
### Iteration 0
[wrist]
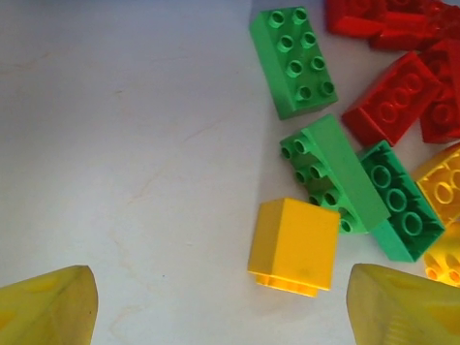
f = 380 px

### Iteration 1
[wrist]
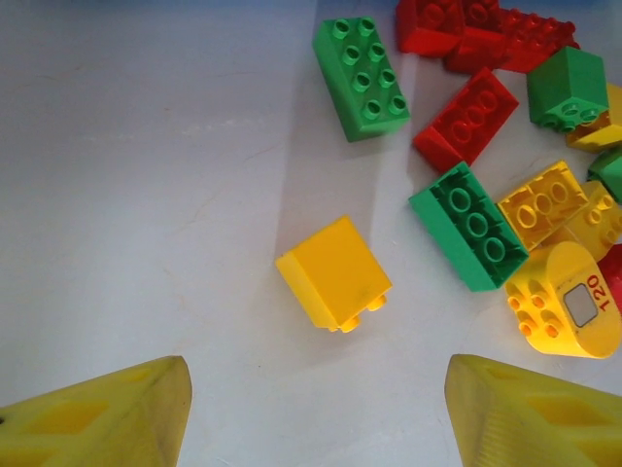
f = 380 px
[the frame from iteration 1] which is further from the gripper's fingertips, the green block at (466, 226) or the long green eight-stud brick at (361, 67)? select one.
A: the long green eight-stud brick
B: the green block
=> A
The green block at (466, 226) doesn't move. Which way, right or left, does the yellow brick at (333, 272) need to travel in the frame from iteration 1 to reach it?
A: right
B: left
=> A
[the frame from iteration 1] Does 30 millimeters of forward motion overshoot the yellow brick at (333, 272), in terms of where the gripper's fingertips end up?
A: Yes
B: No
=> B
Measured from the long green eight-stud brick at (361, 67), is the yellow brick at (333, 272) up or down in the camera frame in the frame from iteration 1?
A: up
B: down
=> B
